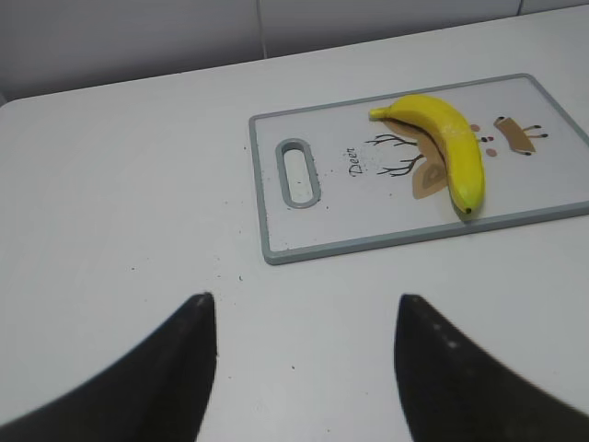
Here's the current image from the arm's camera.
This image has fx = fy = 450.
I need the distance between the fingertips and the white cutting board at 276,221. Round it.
It's 13 in.
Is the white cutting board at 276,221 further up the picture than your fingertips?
Yes.
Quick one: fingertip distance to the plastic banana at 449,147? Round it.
approx 15 in
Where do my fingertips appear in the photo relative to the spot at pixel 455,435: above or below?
The fingertips appear above the spot at pixel 455,435 in the photo.
